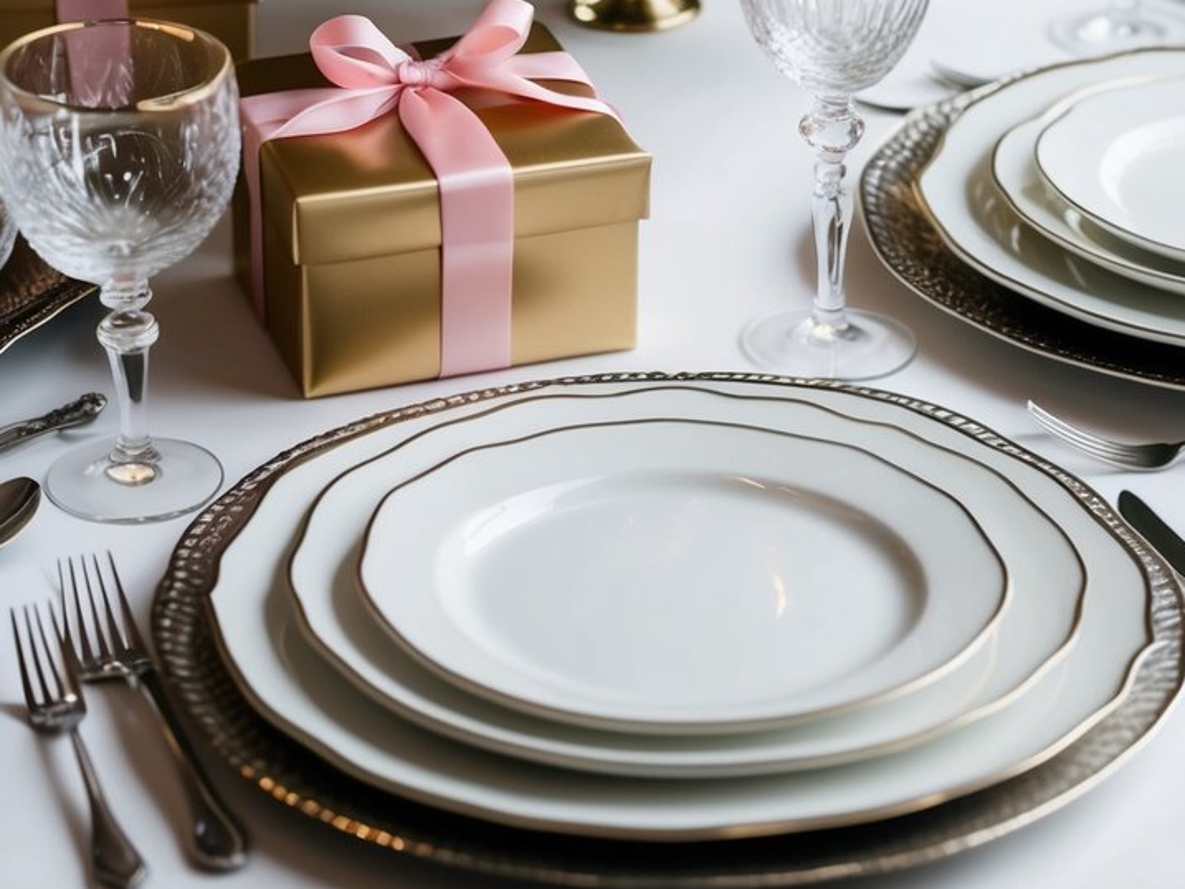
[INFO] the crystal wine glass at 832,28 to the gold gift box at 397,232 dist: 0.18 m
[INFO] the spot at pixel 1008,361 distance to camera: 1.42 m
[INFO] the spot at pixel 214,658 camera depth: 1.21 m
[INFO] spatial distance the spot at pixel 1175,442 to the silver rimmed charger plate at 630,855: 0.32 m
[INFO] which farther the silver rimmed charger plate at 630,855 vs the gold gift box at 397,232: the gold gift box
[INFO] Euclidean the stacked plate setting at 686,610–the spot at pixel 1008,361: 0.25 m
